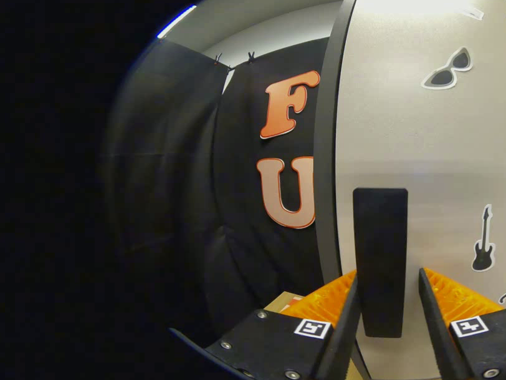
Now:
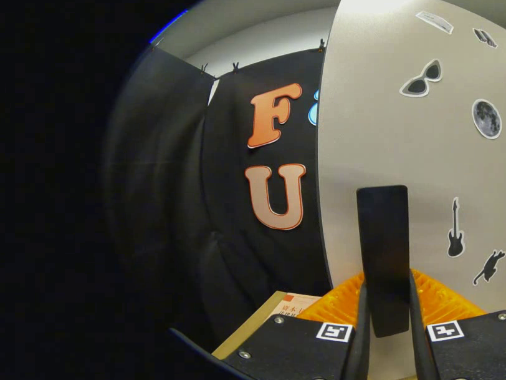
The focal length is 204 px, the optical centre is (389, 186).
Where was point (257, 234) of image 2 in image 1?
[267, 230]
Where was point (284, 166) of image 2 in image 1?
[298, 159]
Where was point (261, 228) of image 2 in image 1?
[272, 225]
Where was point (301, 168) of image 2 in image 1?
[314, 162]
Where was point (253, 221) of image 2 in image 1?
[264, 217]
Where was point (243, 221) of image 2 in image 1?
[253, 216]
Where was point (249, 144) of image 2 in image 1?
[262, 135]
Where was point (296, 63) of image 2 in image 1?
[315, 51]
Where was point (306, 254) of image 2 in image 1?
[317, 253]
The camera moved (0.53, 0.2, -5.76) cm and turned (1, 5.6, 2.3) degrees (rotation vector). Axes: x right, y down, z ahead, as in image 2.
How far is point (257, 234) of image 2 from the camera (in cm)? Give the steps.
In image 1: (267, 230)
Lens distortion: too large to triangulate
Depth by eye ≈ 70.8 cm
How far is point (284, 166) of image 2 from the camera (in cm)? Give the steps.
In image 1: (298, 159)
Lens distortion: too large to triangulate
Depth by eye ≈ 69.5 cm
